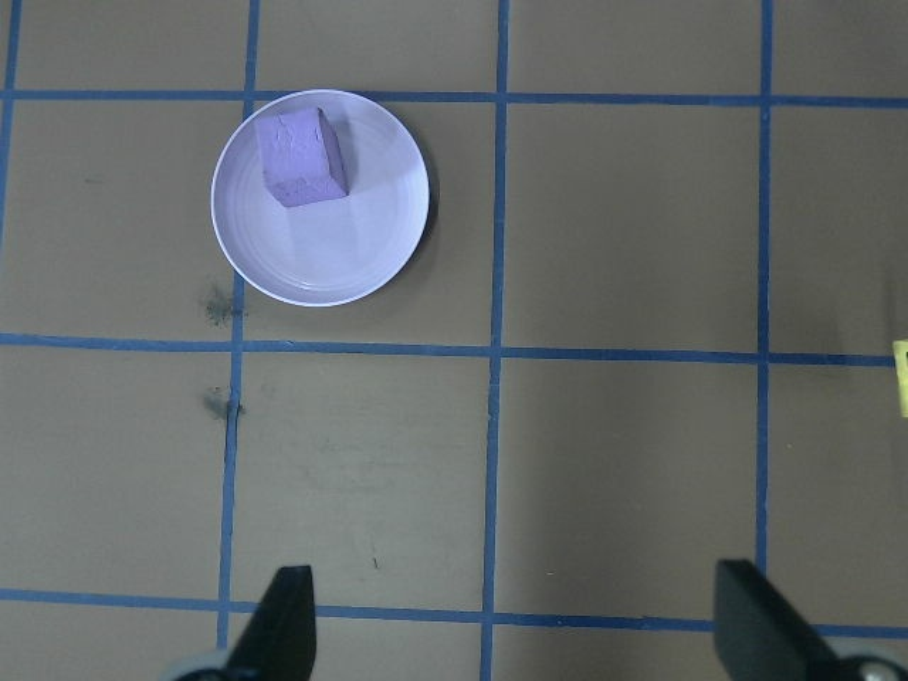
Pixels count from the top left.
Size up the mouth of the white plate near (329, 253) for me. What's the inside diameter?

18.8 centimetres

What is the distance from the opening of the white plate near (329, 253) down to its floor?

2.1 centimetres

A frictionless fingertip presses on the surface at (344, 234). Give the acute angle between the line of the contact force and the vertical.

1 degree

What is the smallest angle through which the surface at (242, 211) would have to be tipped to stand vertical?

64 degrees

